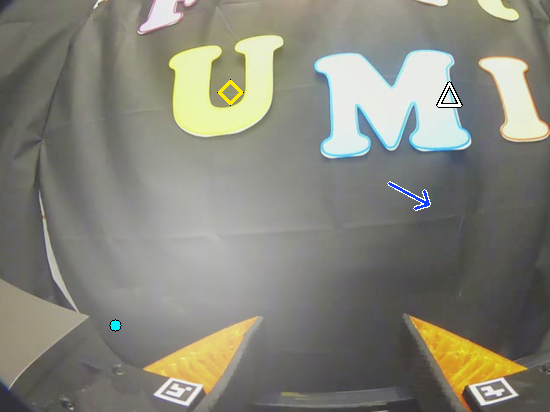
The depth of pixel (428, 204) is 22.6 inches.
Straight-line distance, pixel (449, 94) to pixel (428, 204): 12.7 inches.
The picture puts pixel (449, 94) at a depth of 21.0 inches.
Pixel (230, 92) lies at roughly 26.0 inches from the camera.
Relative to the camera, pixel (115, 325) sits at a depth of 28.6 inches.
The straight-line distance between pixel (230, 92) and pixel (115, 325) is 34.0 inches.
